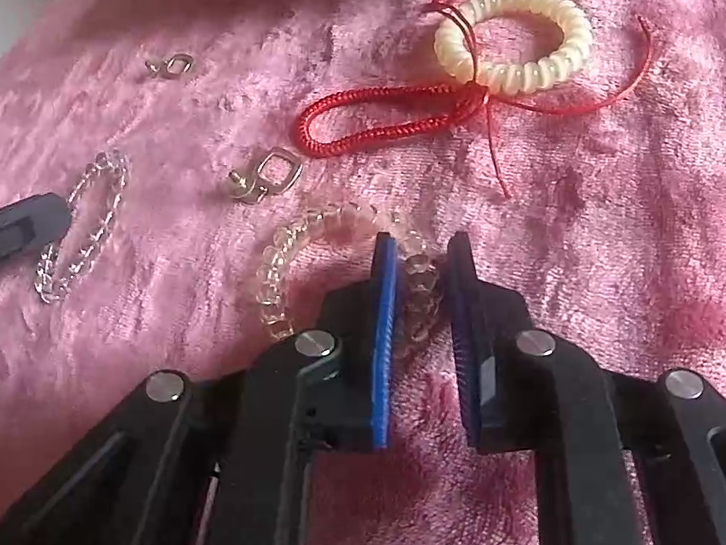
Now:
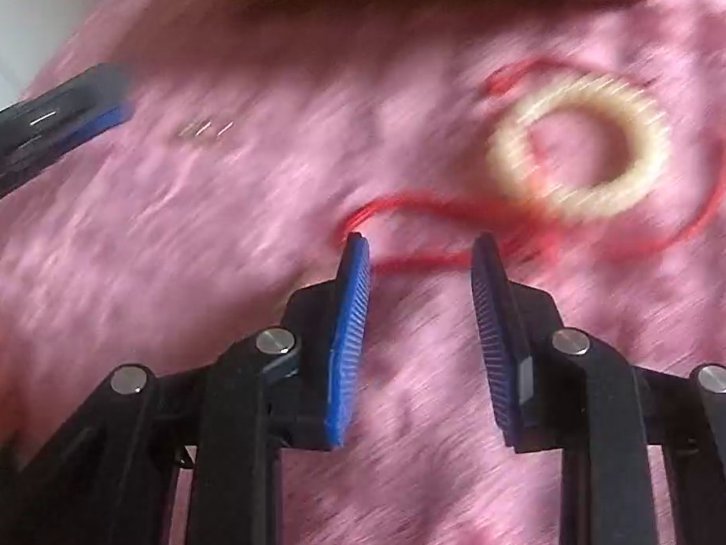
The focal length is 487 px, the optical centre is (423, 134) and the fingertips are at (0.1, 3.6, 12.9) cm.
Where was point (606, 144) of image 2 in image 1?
[539, 38]
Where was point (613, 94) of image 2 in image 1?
[544, 1]
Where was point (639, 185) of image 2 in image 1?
[569, 65]
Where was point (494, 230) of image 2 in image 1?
[438, 108]
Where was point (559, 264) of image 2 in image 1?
[500, 128]
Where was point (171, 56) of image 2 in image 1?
[137, 18]
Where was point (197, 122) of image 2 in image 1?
[162, 62]
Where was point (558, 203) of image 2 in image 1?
[495, 76]
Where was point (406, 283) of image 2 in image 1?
[357, 159]
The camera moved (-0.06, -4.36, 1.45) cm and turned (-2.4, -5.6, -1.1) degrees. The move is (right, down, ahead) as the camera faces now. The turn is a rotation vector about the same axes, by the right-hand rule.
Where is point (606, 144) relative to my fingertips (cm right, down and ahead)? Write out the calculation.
Same point in image 1: (539, 38)
Lens distortion: small
Without the rotation = (539, 38) rotated by (2.4, 5.6, 1.1) degrees = (594, 16)
Parallax in y = 16 - 144 = -128 px
Pixels from centre = 16 - 134 = -118 px
Depth = (focal length × move down - pixels from centre × move ahead) / parallax = (487 × (-4.36) - (-118) × 1.45) / (-128) = (-2123.32 - (-171.1)) / (-128) = -1952.22 / (-128) = 15.3 cm
Right of the camera ≈ 6.0 cm
Down from the camera ≈ 0.3 cm
Offset = (right, down, depth) - fingertips = (6.0, 0.3, 15.3) - (0.1, 3.6, 12.9) = (5.9, -3.3, 2.4) cm
Between the fingers? no
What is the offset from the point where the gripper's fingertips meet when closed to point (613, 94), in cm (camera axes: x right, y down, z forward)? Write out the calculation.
Same point in image 1: (544, 1)
Lens distortion: small
Without the rotation = (544, 1) rotated by (2.4, 5.6, 1.1) degrees = (601, -23)
Parallax in y = -23 - 94 = -117 px
Pixels from centre = -23 - 134 = -157 px
Depth = (focal length × move down - pixels from centre × move ahead) / parallax = (487 × (-4.36) - (-157) × 1.45) / (-117) = (-2123.32 - (-227.65)) / (-117) = -1895.67 / (-117) = 16.2 cm
Right of the camera ≈ 6.7 cm
Down from the camera ≈ -1.4 cm
Offset = (right, down, depth) - fingertips = (6.7, -1.4, 16.2) - (0.1, 3.6, 12.9) = (6.6, -5.0, 3.3) cm
Between the fingers? no
